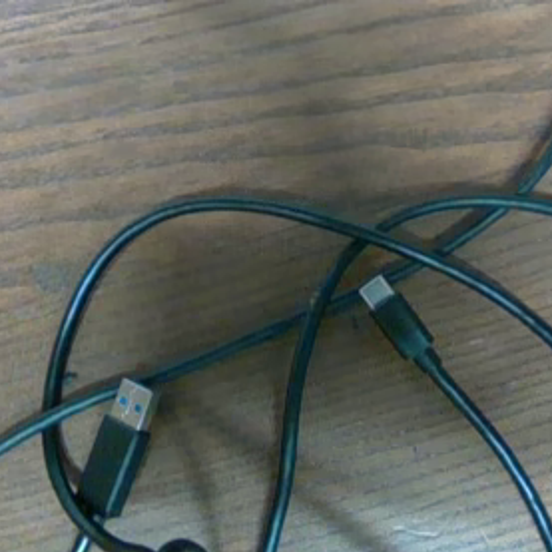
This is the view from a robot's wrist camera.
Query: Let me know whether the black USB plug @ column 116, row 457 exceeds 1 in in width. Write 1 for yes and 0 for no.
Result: 0
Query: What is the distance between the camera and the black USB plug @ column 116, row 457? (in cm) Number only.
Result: 18.5
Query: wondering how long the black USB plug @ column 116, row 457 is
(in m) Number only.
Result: 0.039
